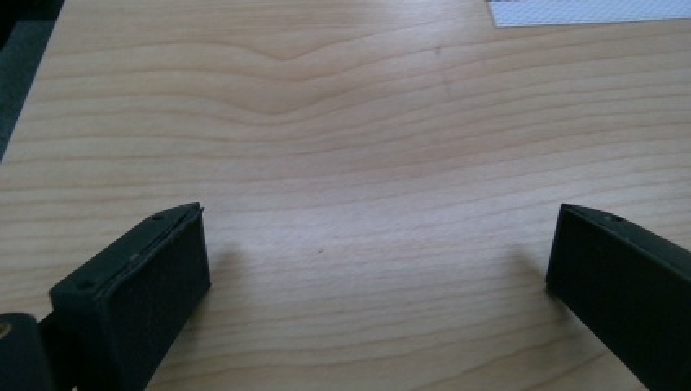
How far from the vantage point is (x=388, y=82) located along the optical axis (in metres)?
0.132

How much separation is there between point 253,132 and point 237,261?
0.151ft

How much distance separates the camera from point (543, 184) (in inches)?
4.53

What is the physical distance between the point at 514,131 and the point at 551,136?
0.042 feet

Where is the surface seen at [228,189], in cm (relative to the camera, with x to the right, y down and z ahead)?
(-3.9, -0.2, 11.7)

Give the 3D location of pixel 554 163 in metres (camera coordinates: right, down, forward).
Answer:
(0.070, -0.011, 0.118)

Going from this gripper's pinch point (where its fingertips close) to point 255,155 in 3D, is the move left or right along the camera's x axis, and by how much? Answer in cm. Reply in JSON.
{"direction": "left", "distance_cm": 4.1}

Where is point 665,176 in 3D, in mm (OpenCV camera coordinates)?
(104, -6, 114)

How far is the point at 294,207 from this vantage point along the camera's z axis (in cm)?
11.4

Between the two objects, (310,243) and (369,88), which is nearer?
(310,243)

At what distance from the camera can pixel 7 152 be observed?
0.409ft

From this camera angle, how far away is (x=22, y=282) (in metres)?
0.106

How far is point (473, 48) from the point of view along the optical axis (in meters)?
0.137

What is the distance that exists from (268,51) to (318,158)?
0.174 ft

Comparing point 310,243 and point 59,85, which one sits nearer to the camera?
point 310,243

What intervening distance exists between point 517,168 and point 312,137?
0.070 metres

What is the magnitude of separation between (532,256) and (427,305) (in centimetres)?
3.6

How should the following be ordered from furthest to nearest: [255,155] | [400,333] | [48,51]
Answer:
[48,51] → [255,155] → [400,333]

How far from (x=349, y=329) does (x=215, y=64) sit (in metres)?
0.109

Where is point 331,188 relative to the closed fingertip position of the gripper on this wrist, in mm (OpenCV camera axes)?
(-14, -10, 3)

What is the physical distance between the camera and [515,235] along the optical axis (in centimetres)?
10.9

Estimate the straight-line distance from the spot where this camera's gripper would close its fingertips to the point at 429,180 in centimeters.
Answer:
2.2

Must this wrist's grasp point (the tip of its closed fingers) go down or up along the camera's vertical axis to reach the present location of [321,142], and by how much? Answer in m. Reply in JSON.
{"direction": "up", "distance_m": 0.026}

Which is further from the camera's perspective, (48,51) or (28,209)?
(48,51)

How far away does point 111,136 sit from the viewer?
0.126 m

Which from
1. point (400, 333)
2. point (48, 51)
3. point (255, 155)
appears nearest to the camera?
point (400, 333)

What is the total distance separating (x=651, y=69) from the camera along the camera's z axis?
13.2 cm
